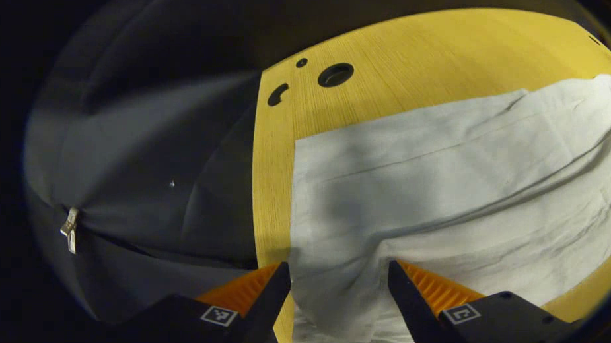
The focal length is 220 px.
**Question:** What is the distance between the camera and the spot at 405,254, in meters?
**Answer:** approximately 0.136m

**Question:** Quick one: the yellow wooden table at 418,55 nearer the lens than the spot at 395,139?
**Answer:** no

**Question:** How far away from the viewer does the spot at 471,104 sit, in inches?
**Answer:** approximately 6.0in

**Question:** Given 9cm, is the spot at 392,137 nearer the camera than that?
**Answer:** no

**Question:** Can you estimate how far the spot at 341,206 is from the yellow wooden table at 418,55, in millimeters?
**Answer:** approximately 252mm

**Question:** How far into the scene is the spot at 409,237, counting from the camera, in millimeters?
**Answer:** approximately 139mm

